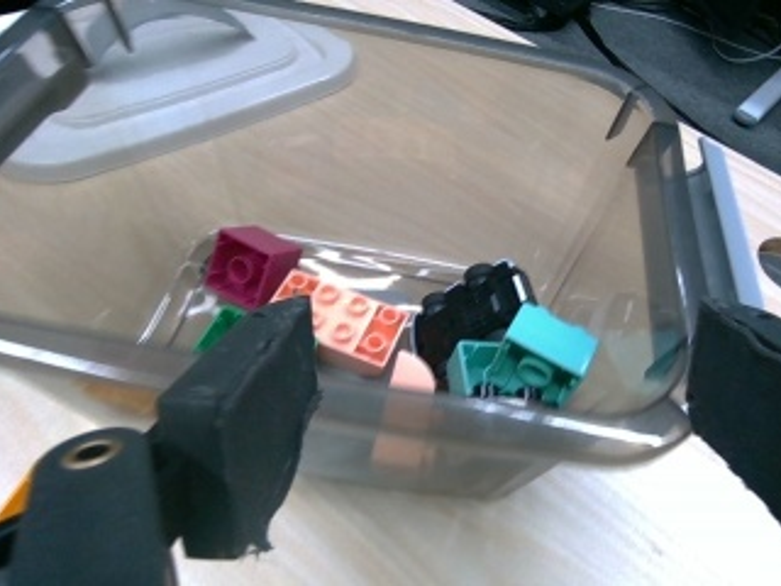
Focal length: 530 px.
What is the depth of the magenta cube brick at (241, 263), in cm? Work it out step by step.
Physical span: about 3.6 cm
Edges: (214, 252), (279, 279)
Span in the image = sqrt((279 - 214)^2 + (279 - 252)^2) = 70 px
Depth = focal length * physical span / span in the image = 530 * 3.6 / 70 = 27.3 cm
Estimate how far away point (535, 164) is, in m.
0.25
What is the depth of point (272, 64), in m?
0.23
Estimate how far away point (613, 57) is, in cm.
168.0
